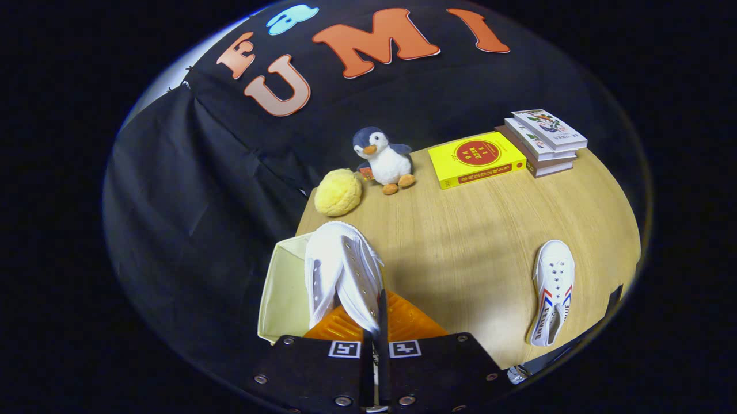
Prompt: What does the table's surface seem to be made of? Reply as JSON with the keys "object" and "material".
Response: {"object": "table surface", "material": "wood or wood-look laminate"}

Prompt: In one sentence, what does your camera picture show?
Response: It shows a wooden table with a plush toy, books and white shoes on it, seen past my gripper against a dark backdrop.

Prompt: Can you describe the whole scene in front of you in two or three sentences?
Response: I'm looking through a wide fisheye view at a light wooden table, with a penguin plush, a fluffy yellow ball-like object, a bright yellow book or box and a stack of books towards the back. One white shoe lies on the right of the table, and white footwear is also by my gripper next to a pale cream container. Behind the table is a black cloth backdrop with large letters on it, mostly orange.

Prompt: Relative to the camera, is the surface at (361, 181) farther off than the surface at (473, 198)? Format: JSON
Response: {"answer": true}

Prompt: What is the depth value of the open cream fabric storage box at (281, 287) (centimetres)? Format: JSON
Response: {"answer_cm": 34.6}

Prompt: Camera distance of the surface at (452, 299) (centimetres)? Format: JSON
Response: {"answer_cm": 30.1}

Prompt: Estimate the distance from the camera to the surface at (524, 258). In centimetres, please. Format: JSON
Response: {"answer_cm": 27.4}

